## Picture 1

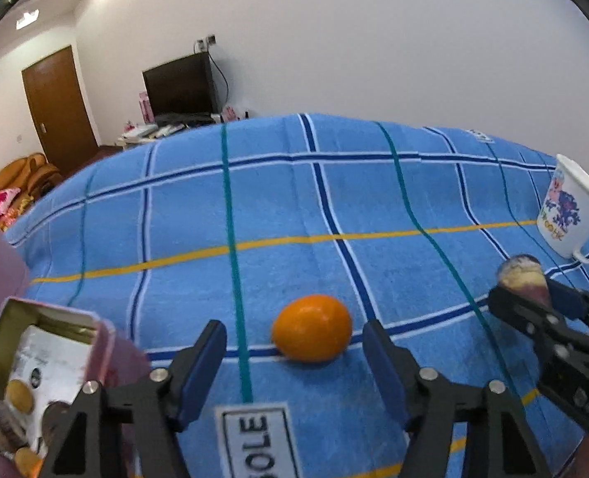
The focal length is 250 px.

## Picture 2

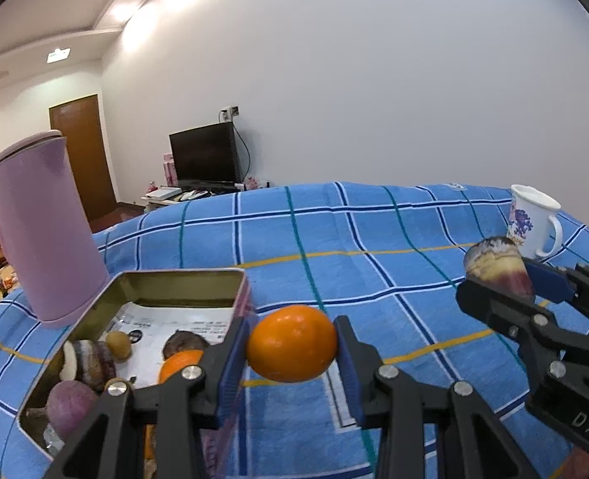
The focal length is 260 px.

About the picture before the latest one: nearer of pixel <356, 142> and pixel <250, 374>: pixel <250, 374>
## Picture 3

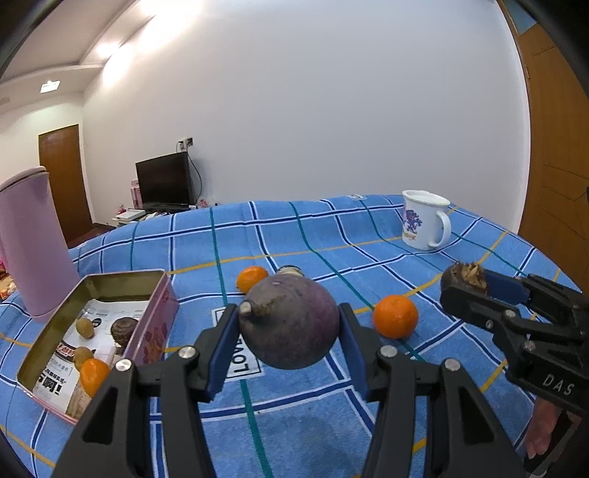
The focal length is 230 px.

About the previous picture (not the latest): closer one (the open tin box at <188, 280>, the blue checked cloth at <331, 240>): the open tin box
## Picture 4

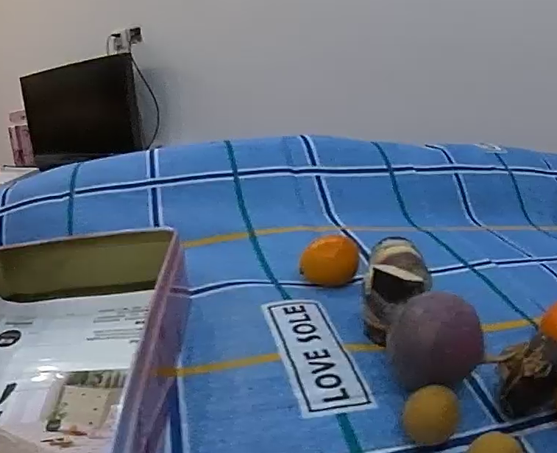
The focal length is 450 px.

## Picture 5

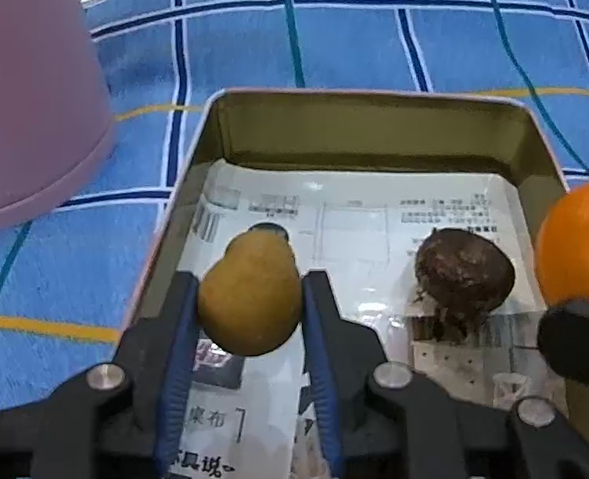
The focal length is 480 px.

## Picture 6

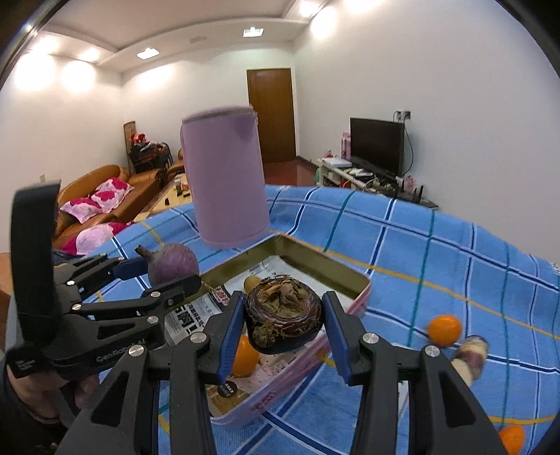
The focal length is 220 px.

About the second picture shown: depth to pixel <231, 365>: 3.2 inches
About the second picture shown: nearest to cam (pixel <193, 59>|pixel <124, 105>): pixel <193, 59>
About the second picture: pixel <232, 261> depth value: 12.2 inches
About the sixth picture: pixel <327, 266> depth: 10.0 inches
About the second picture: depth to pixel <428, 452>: 3.8 inches
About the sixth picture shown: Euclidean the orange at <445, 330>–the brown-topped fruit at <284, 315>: 7.4 inches
